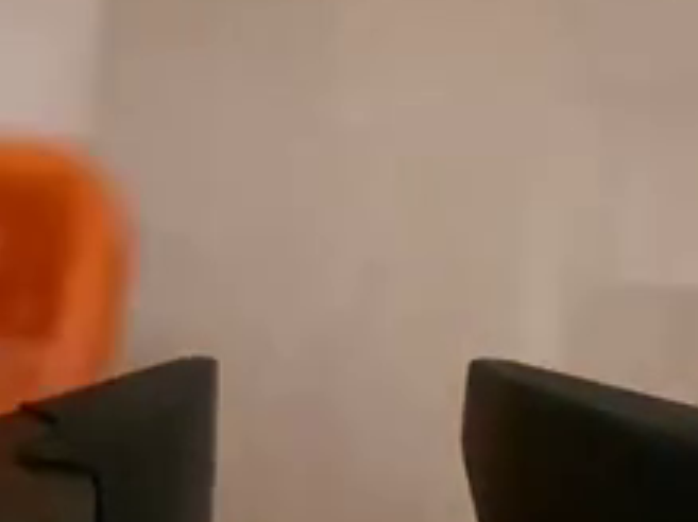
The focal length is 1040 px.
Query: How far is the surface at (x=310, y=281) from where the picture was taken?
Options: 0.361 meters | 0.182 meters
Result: 0.182 meters
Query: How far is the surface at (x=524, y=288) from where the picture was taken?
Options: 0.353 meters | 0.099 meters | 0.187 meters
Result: 0.187 meters
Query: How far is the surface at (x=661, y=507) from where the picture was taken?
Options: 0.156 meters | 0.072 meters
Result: 0.072 meters
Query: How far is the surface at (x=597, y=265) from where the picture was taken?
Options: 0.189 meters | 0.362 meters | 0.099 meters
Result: 0.189 meters
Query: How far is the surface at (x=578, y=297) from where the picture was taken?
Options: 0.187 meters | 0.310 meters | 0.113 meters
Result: 0.187 meters
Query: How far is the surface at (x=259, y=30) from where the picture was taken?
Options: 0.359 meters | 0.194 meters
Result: 0.194 meters
